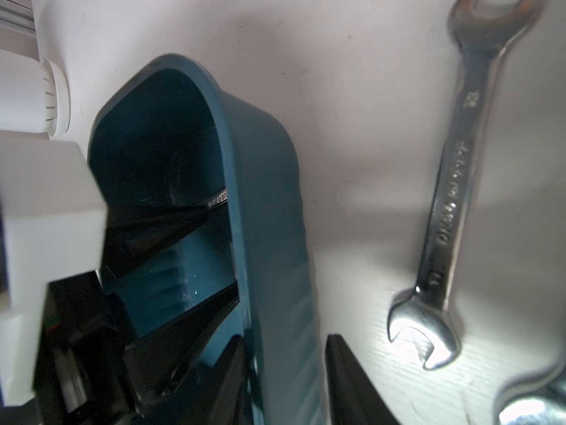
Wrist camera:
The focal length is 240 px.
Question: Give the 3D distance separating pixel <126, 97> and pixel <50, 111>. Measure in cm.
Answer: 39.8 cm

Question: Which is at a greater distance from the camera, pixel <157, 135> or pixel <126, 97>?
Answer: pixel <157, 135>

Question: Need depth of pixel <295, 113> from the camera. Measure in cm.
Answer: 13.8 cm

Question: Estimate depth: pixel <91, 25>. Measure in cm.
Answer: 31.1 cm

Question: i need the depth for pixel <484, 343>
Measure in cm.
Answer: 9.9 cm

Question: What depth would a depth sensor at the camera report for pixel <50, 111> (cm)?
Answer: 38.3 cm

